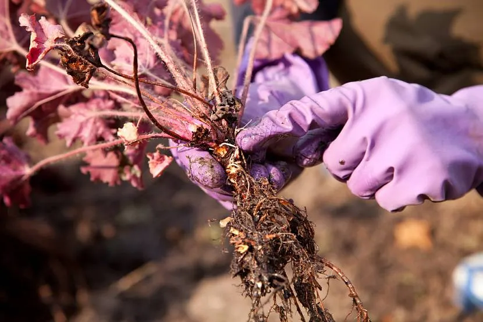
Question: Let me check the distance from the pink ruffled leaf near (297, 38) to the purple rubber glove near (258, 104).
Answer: About 72 millimeters.

